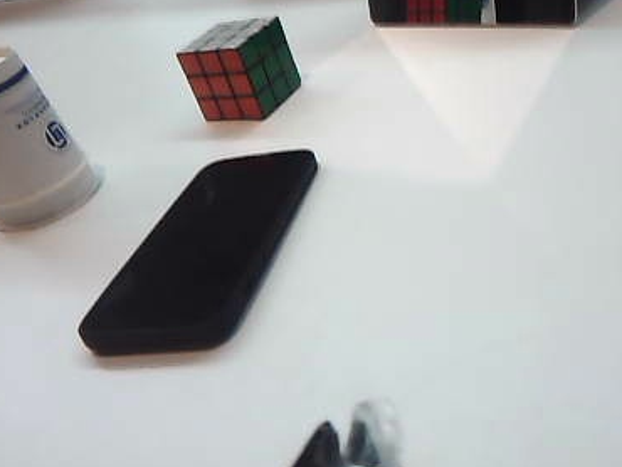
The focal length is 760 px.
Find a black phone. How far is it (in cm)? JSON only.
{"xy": [185, 288], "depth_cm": 38.1}
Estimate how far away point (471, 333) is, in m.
0.322
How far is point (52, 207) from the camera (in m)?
0.496
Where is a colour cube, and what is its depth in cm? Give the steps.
Location: (237, 66)
Edges: (192, 88), (290, 53)
Apparent size = sqrt((290 - 192)**2 + (88 - 53)**2) = 104 px
True size ~ 7.7 cm
Distance from the camera = focal length * true size / apparent size = 760 * 7.7 / 104 = 56.3 cm
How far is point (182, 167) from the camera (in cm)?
52.3
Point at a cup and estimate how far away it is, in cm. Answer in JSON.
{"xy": [32, 175], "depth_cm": 48.6}
